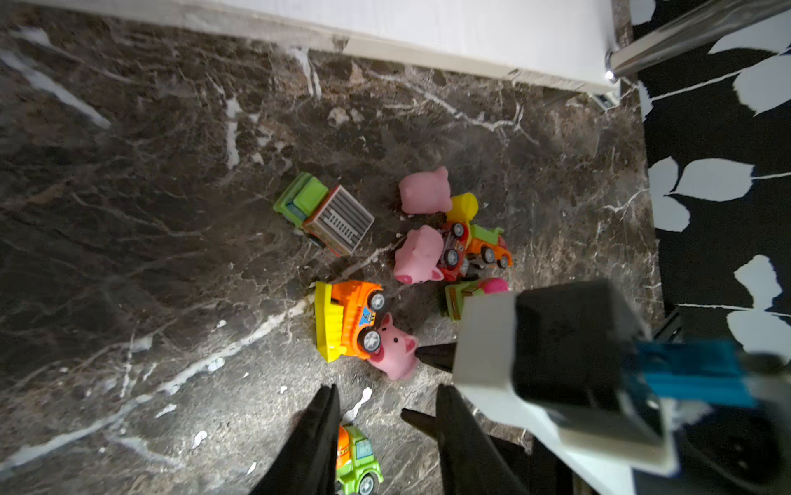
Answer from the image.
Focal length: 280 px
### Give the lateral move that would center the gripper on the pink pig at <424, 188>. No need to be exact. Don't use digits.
right by twenty-seven millimetres

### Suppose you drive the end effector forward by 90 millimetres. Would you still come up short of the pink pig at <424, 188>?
yes

